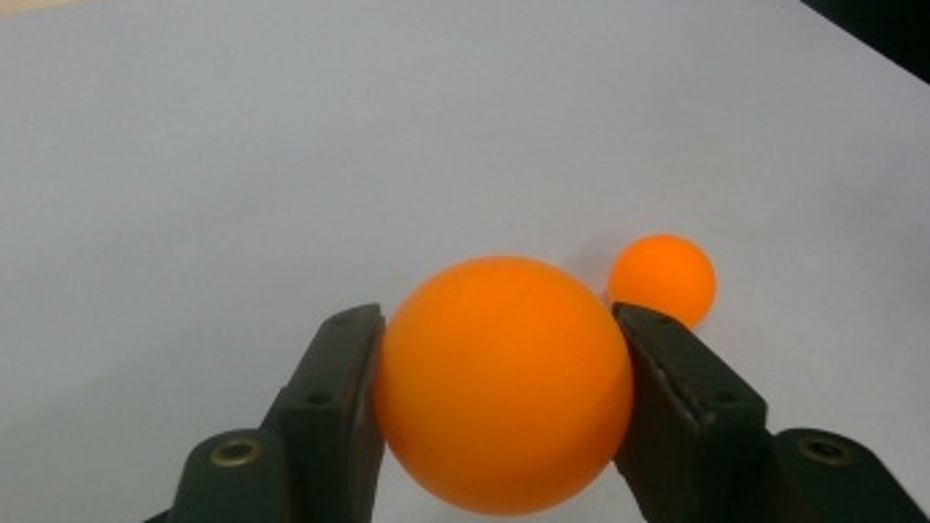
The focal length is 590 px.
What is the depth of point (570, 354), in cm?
7.0
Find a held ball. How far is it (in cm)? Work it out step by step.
Position in the image: (664, 279)
Edges: (619, 258), (716, 293)
Size in pixels = sqrt((716 - 619)^2 + (293 - 258)^2) = 103 px
Actual size ≈ 3.7 cm
Distance = focal length * actual size / size in pixels = 590 * 3.7 / 103 = 21.2 cm
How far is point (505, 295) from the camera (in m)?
0.072
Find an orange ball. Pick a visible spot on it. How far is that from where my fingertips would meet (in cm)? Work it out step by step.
Where the fingertips would meet: at (489, 354), depth ≈ 11.4 cm
Orange ball: at (502, 384), depth ≈ 6.8 cm
Ahead = object depth - fingertip depth = 6.8 - 11.4 = -4.6 cm
Right of the fingertips ≈ -0.2 cm
Down from the fingertips ≈ 0.1 cm
Straight-line distance = sqrt(ahead^2 + right^2 + down^2) = sqrt((-4.6)^2 + (-0.2)^2 + 0.1^2) = 4.6 cm
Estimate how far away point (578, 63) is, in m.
0.333
